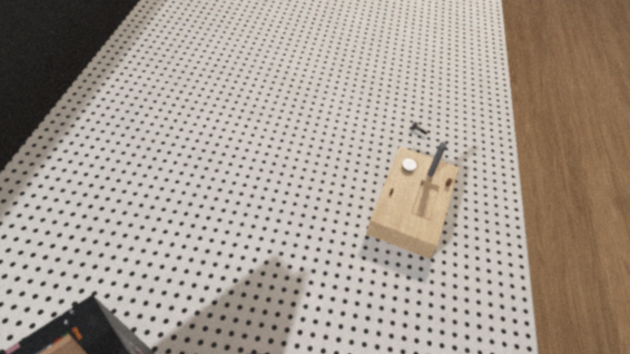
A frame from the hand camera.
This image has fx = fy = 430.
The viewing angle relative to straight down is 35°.
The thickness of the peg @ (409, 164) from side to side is 19 mm.
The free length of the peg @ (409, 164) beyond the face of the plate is 7 mm.
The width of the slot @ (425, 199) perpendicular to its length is 26 mm.
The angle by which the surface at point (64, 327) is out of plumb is 90°.
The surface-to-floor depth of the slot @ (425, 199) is 6 mm.
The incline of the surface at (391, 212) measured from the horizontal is 0°.
